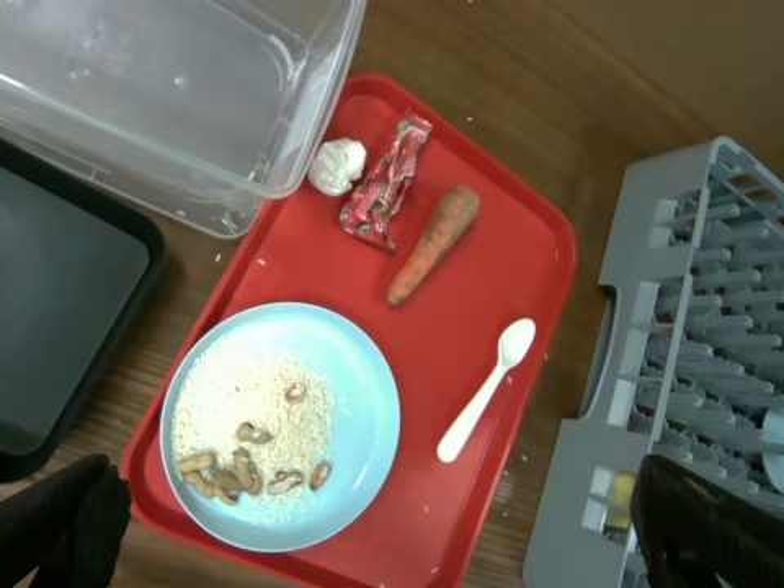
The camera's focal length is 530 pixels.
<question>How far the fingers are from the pale blue plate at (289, 327) in inches?</question>
<answer>roughly 12.9 inches</answer>
